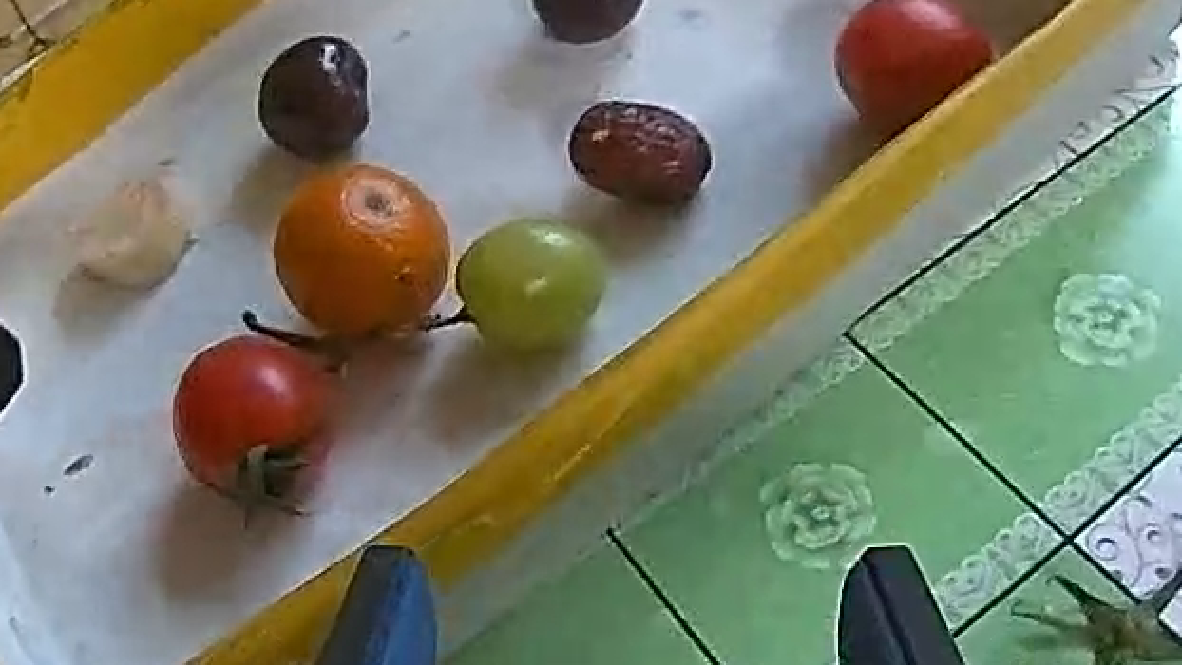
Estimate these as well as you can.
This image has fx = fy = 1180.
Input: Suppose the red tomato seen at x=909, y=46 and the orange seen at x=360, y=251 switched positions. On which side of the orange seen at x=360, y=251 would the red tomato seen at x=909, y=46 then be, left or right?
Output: left
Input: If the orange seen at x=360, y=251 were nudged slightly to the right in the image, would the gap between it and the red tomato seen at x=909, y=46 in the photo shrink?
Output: yes
